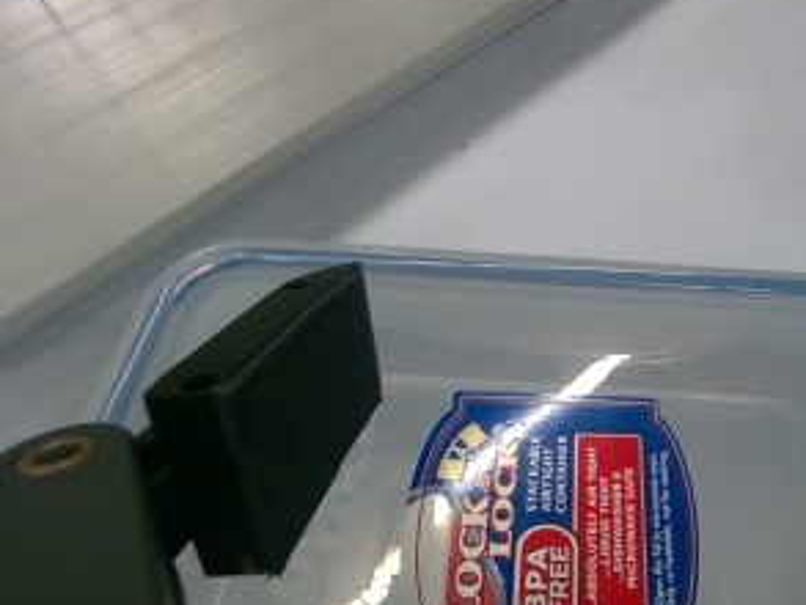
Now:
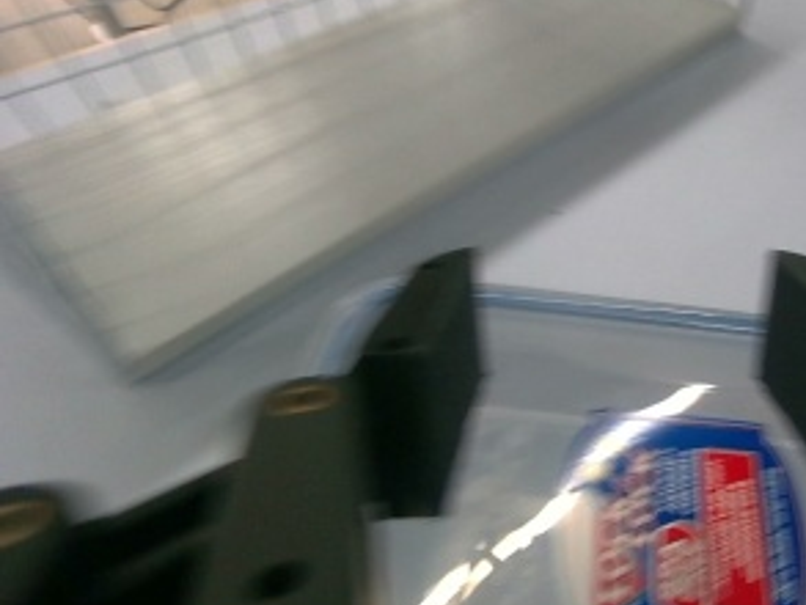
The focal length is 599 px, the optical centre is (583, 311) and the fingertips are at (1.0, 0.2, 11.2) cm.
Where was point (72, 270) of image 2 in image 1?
out of view
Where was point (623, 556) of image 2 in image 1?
[483, 568]
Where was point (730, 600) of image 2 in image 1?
out of view
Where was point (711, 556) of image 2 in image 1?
[585, 562]
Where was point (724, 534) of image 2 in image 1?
[601, 535]
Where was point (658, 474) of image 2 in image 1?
[529, 467]
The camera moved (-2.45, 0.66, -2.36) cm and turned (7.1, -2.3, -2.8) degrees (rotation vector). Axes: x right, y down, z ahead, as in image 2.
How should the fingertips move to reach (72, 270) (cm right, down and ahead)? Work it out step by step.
Same point in image 1: out of view, so can't triangulate
Depth ≈ 23.1 cm
Right of the camera ≈ -19.9 cm
Down from the camera ≈ -1.6 cm
From the fingertips = (right, down, depth) − fingertips = (-19.9, -1.6, 23.1) − (1.0, 0.2, 11.2) = (-20.9, -1.8, 11.9) cm
Would closing now pinch that exact spot? no
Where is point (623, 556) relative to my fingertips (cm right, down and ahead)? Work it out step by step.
Same point in image 1: (483, 568)
Lens distortion: small
With the camera's turn undone = (483, 568) rotated by (-7.1, 2.3, 2.8) degrees = (487, 654)
Disparity in x = 487 − 623 = -136 px
Pixels from centre = 487 − 583 = -96 px
Depth = (focal length × move right − pixels from centre × move ahead) ÷ disparity = (599 × (-2.45) − (-96) × (-2.36)) ÷ (-136) = (-1467.55 − 226.56) ÷ (-136) = -1694.11 ÷ (-136) = 12.5 cm
Right of the camera = (x − centre x) × depth ÷ focal length = (623 − 583) × 12.5 ÷ 599 = 0.8 cm
Down from the camera = (y − centre y) × depth ÷ focal length = (556 − 311) × 12.5 ÷ 599 = 5.1 cm
From the fingertips = (right, down, depth) − fingertips = (0.8, 5.1, 12.5) − (1.0, 0.2, 11.2) = (-0.2, 4.9, 1.3) cm
Would closing now pinch that exact spot? no
